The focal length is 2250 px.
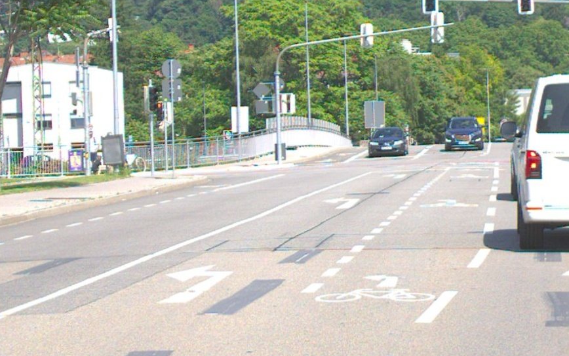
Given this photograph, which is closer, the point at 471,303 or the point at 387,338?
the point at 387,338

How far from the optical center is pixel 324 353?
1399 cm

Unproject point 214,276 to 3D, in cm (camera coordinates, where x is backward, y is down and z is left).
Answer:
(-2075, 91, 65)

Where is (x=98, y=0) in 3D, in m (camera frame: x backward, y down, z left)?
(-53.86, -4.22, 4.48)

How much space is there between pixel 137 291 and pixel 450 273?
3.07 metres

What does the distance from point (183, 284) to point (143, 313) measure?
9.31 feet

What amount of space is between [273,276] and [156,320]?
3.98 meters

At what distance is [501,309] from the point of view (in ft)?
55.9

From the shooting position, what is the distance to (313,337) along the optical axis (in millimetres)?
15094

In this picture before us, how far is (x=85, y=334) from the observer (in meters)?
15.6

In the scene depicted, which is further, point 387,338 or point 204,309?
point 204,309

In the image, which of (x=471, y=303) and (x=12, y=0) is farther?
(x=12, y=0)

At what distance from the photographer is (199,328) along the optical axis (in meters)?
15.8

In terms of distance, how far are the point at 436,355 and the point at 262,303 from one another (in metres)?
4.09

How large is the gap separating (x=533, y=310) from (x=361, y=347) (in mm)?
2883

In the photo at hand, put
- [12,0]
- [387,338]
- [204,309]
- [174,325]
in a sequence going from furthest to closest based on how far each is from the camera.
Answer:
[12,0], [204,309], [174,325], [387,338]

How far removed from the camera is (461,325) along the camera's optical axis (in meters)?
15.7

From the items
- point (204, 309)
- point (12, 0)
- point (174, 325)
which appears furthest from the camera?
point (12, 0)

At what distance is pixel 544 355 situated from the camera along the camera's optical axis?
13834 mm

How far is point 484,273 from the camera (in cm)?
2075

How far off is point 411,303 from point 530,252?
6141 millimetres

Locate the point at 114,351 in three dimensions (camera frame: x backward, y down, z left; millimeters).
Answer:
(-14485, 1108, 1095)

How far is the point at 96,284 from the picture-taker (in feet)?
67.4
